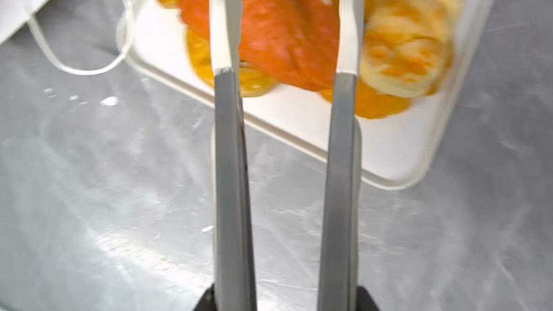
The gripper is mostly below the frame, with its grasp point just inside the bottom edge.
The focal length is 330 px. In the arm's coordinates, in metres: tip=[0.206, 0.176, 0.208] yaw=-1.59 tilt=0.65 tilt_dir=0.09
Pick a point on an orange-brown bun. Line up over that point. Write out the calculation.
Orange-brown bun: at (275, 20)
Spot straight below the gripper: (298, 219)
Offset right in the image ≈ -0.013 m
Offset up in the image ≈ 0.134 m
Image right, in the arm's axes = (cos(yaw), sin(yaw)) = (cos(-1.59), sin(-1.59)) = (-0.019, -1.000)
Image up, in the arm's axes = (-sin(yaw), cos(yaw)) = (1.000, -0.019)
Move = offset right × image right + offset up × image up = -0.013 × (-0.019, -1.000) + 0.134 × (1.000, -0.019) = (0.134, 0.010) m
Target = tip + move = (0.206, 0.176) + (0.134, 0.010) = (0.340, 0.186) m
Length of the move = √(0.134² + 0.010²) = 0.134 m
Already lined up (within 0.02 m)? 0.134 ≥ 0.02, so no
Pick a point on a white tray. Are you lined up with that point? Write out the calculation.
White tray: at (377, 147)
Spot straight below the gripper: (298, 219)
Offset right in the image ≈ 0.071 m
Offset up in the image ≈ 0.059 m
Image right, in the arm's axes = (cos(yaw), sin(yaw)) = (cos(-1.59), sin(-1.59)) = (-0.019, -1.000)
Image up, in the arm's axes = (-sin(yaw), cos(yaw)) = (1.000, -0.019)
Move = offset right × image right + offset up × image up = 0.071 × (-0.019, -1.000) + 0.059 × (1.000, -0.019) = (0.058, -0.072) m
Target = tip + move = (0.206, 0.176) + (0.058, -0.072) = (0.264, 0.104) m
Length of the move = √(0.058² + (-0.072)²) = 0.092 m
Lined up (within 0.02 m)? 0.092 ≥ 0.02, so no
